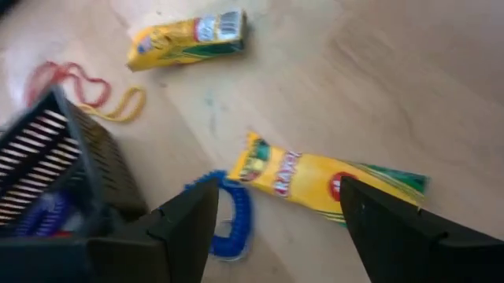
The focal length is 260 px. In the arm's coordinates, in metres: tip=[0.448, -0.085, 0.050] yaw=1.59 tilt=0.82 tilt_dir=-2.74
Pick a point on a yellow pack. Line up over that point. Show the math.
Yellow pack: at (327, 185)
Where the gripper would land: (288, 193)
Offset right in the picture ≈ 0.018 m
Offset up in the picture ≈ 0.004 m
Picture right, in the arm's axes = (cos(yaw), sin(yaw)) = (cos(1.59), sin(1.59)) = (-0.019, 1.000)
Picture up, in the arm's axes = (-sin(yaw), cos(yaw)) = (-1.000, -0.019)
Move = offset right × picture right + offset up × picture up = 0.018 × (-0.019, 1.000) + 0.004 × (-1.000, -0.019) = (-0.004, 0.018) m
Goal = tip + move = (0.448, -0.085) + (-0.004, 0.018) = (0.444, -0.067) m
Length of the move = √((-0.004)² + 0.018²) = 0.018 m
Lined up before moving (within 0.02 m)? 0.018 < 0.02, so yes
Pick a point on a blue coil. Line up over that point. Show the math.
Blue coil: at (236, 218)
Where the gripper would land: (288, 193)
Offset right in the picture ≈ -0.037 m
Offset up in the picture ≈ -0.009 m
Picture right, in the arm's axes = (cos(yaw), sin(yaw)) = (cos(1.59), sin(1.59)) = (-0.019, 1.000)
Picture up, in the arm's axes = (-sin(yaw), cos(yaw)) = (-1.000, -0.019)
Move = offset right × picture right + offset up × picture up = -0.037 × (-0.019, 1.000) + (-0.009) × (-1.000, -0.019) = (0.010, -0.037) m
Goal = tip + move = (0.448, -0.085) + (0.010, -0.037) = (0.458, -0.122) m
Length of the move = √(0.010² + (-0.037)²) = 0.038 m
Lined up before moving (within 0.02 m)? 0.038 ≥ 0.02, so no
